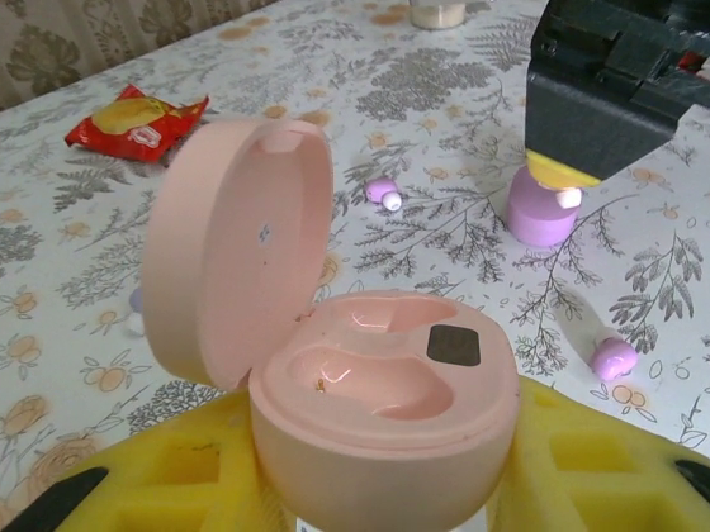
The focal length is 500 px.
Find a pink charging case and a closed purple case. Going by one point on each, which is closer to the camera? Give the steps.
Pink charging case: at (377, 394), depth ≈ 7.4 cm
Closed purple case: at (542, 214), depth ≈ 27.5 cm
Comparison: 7.4 < 27.5
Closer to the camera: pink charging case
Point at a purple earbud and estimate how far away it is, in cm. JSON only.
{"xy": [384, 194], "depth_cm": 32.1}
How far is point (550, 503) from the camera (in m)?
0.054
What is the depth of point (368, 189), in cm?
32.5
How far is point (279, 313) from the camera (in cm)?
9.3
